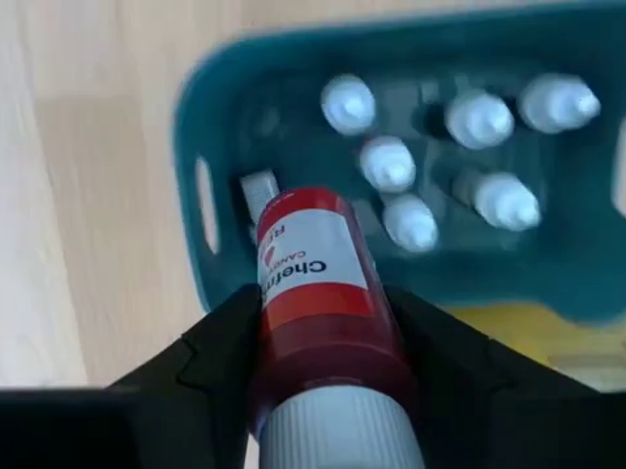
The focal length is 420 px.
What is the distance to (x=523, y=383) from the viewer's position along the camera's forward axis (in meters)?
0.06

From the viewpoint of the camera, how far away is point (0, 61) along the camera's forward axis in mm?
171

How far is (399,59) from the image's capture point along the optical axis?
159 mm

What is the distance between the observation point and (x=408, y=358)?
0.285 feet

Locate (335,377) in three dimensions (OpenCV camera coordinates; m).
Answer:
(0.004, 0.024, 0.073)

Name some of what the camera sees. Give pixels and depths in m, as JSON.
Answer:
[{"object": "grey-blue tray", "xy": [600, 282], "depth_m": 0.154}, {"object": "white label", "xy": [313, 253], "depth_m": 0.097}, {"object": "white cap", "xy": [341, 430], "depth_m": 0.063}]

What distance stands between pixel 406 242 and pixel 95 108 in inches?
5.61

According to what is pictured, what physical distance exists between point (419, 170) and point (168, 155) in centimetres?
11.0

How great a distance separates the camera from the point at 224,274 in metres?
0.16

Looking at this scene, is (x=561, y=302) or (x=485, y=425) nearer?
(x=485, y=425)

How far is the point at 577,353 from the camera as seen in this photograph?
0.16 m

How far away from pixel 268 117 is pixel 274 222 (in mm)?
77

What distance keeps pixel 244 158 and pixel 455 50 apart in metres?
0.09

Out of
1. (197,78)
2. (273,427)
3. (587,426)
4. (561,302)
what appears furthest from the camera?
(561,302)

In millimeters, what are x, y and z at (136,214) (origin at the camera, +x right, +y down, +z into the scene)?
(-83, -9, 193)

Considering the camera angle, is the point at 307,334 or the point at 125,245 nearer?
the point at 307,334

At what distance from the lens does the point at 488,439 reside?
6.2 centimetres

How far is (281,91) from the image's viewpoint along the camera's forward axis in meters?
0.18
